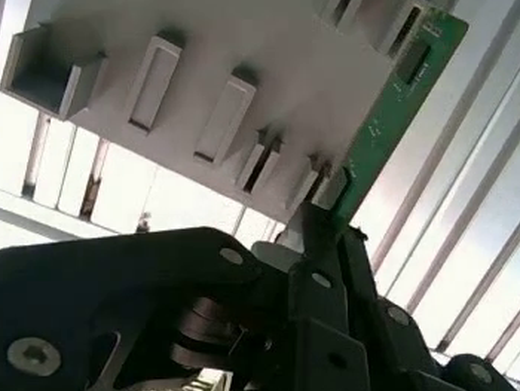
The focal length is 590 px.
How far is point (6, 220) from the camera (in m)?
0.403
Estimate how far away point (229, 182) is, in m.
0.378
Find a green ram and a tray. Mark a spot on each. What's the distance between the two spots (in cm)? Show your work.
Green ram: at (406, 91), depth ≈ 15.8 cm
Tray: at (245, 14), depth ≈ 33.0 cm
Gap in the image plane ≈ 11.2 cm
Depth gap = 33.0 - 15.8 = 17.2 cm
Straight-line distance = sqrt(gap in the image plane^2 + depth gap^2) = sqrt(11.2^2 + 17.2^2) = 20.5 cm
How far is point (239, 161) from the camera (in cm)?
36.9
